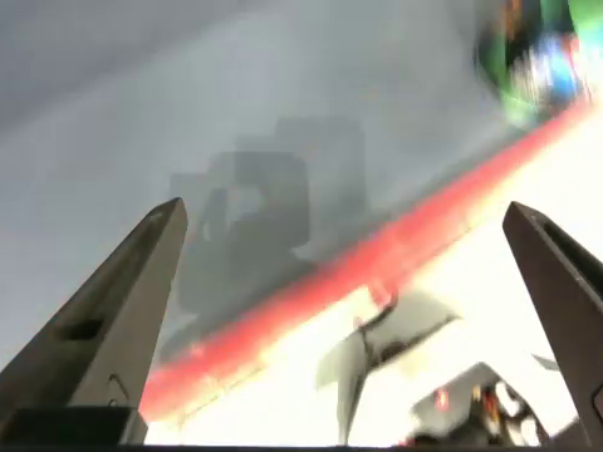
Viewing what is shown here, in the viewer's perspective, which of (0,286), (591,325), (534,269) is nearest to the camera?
(591,325)

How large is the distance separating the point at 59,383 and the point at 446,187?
183mm

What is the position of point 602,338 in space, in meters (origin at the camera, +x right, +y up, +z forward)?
(0.061, -0.023, 0.080)

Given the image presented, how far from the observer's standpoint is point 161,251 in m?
0.109

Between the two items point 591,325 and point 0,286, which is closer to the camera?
point 591,325

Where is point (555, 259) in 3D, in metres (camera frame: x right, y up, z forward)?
(0.062, -0.008, 0.096)

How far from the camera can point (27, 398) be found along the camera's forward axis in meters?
0.066

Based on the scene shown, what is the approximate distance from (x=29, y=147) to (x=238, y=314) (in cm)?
13.3

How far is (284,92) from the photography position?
0.217m

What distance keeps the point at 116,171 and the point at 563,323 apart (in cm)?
19.3

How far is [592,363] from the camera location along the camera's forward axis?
0.083 metres

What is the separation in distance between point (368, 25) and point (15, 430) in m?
0.237

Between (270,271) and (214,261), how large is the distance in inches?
1.04

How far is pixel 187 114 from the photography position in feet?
0.695

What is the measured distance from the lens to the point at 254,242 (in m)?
0.193

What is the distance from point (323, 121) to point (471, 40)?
10.0cm

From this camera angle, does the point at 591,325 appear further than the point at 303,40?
No

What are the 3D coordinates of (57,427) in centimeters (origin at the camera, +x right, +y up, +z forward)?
(-3.7, -3.0, 6.2)

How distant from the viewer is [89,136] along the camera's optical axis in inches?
8.16

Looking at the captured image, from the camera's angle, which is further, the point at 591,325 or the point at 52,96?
the point at 52,96

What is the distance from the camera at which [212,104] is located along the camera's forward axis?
0.214 meters

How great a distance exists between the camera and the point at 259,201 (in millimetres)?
199

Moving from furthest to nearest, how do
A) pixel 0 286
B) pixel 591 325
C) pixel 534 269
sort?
pixel 0 286 > pixel 534 269 > pixel 591 325
